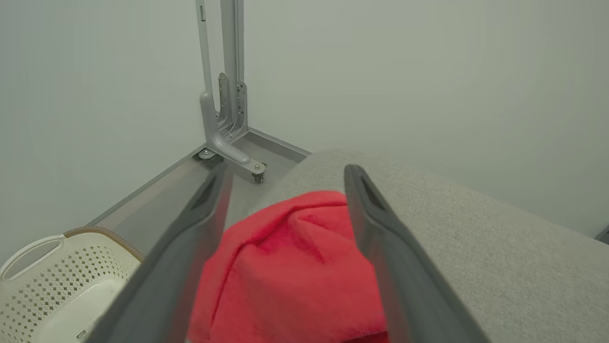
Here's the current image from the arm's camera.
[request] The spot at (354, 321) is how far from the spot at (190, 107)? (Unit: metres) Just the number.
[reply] 0.745
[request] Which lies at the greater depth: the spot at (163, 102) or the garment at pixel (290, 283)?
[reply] spot at (163, 102)
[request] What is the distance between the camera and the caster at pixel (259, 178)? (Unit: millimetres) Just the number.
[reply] 809
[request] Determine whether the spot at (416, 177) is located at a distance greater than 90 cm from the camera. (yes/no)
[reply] No.
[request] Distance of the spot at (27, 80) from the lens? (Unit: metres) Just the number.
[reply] 0.380
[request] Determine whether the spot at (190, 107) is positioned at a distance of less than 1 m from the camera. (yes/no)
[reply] Yes.
